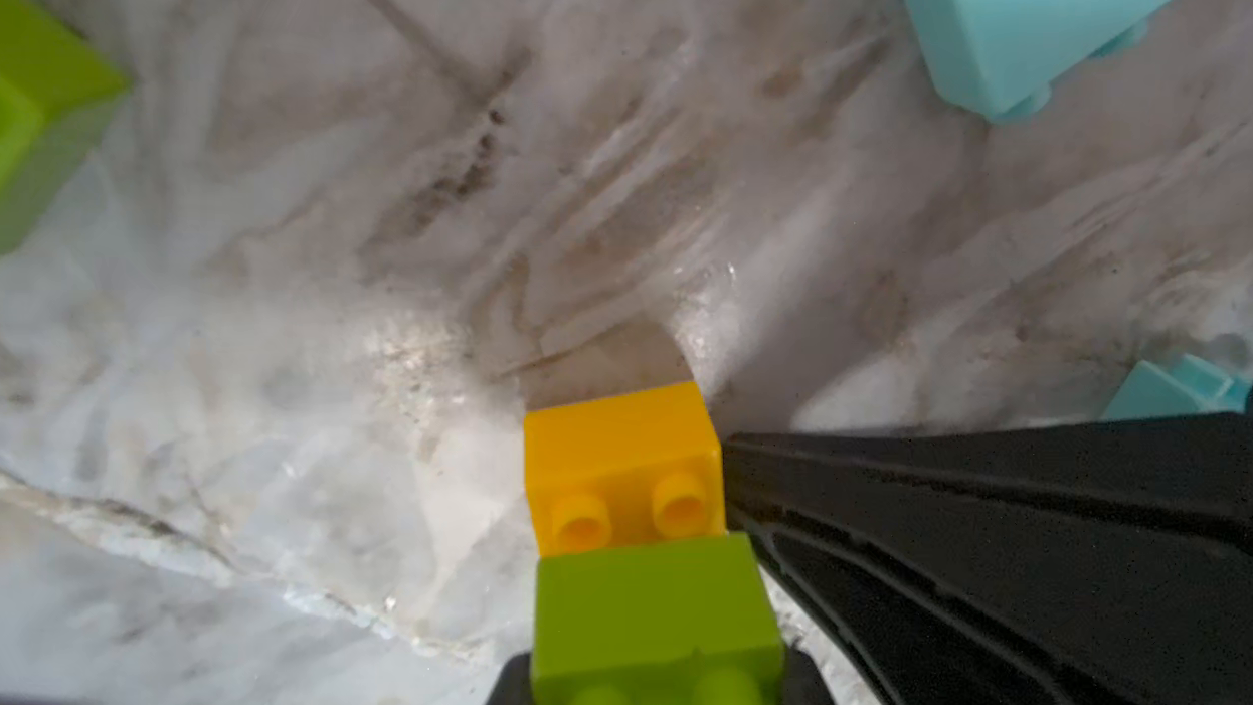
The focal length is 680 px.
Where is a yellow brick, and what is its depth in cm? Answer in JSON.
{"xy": [622, 460], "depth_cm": 10.7}
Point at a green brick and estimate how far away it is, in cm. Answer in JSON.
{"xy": [656, 631], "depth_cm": 8.6}
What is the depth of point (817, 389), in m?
0.131
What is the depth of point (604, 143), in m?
0.103
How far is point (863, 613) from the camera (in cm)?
11.6
